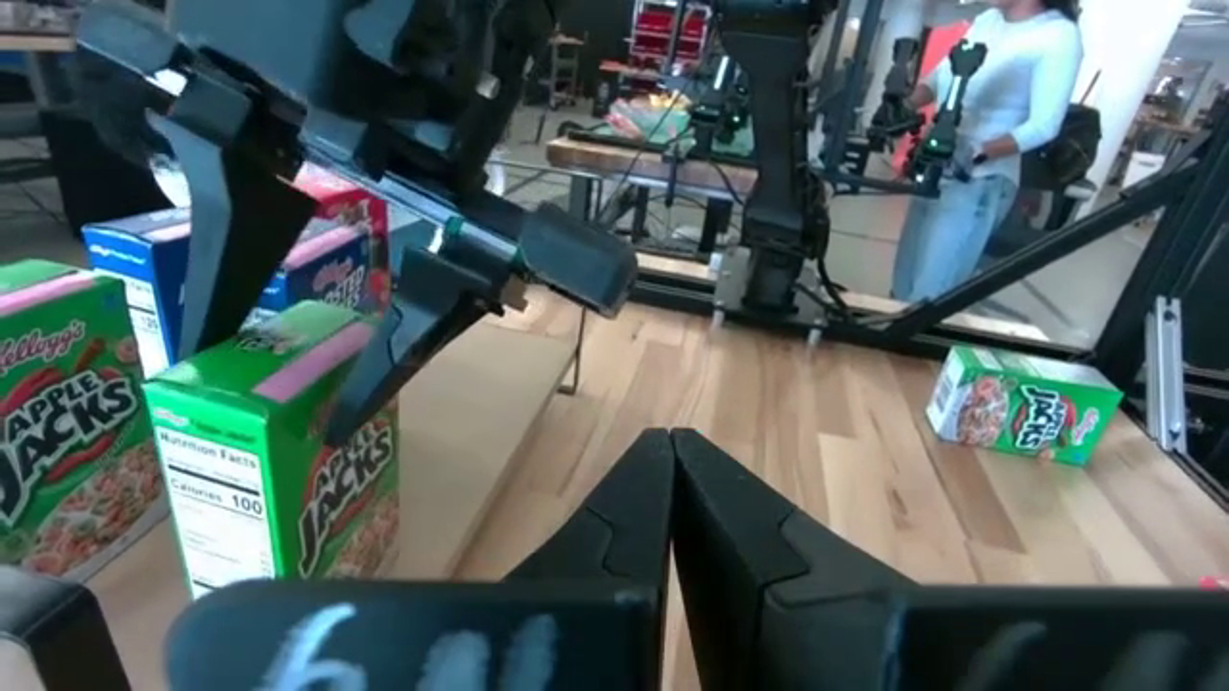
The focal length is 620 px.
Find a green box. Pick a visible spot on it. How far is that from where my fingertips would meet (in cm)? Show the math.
Where the fingertips would meet: pixel (676, 459), depth ~ 11.0 cm
Green box: pixel (1018, 404), depth ~ 50.5 cm
Forward = object depth - fingertip depth = 50.5 - 11.0 = 39.5 cm
Right of the fingertips ~ 31.7 cm
Down from the fingertips ~ 2.4 cm
Total distance = sqrt(forward**2 + right**2 + down**2) = sqrt(39.5**2 + 31.7**2 + 2.4**2) = 50.7 cm
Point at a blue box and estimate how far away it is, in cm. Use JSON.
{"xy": [139, 246], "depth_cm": 28.3}
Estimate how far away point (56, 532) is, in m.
0.242
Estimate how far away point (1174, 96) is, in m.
3.419
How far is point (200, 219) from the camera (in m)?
0.192
